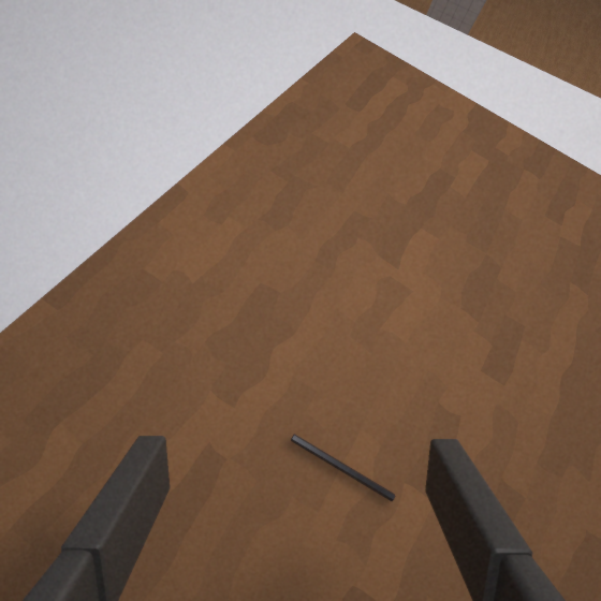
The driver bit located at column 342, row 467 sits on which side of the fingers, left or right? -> Right
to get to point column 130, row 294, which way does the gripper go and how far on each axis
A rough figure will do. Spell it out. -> Left by seven centimetres / up by four centimetres / forward by five centimetres
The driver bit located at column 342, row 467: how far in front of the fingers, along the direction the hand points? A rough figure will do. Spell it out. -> Two centimetres
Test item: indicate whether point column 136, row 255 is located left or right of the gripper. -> Left
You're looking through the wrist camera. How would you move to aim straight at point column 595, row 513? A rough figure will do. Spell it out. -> Right by twelve centimetres / down by four centimetres
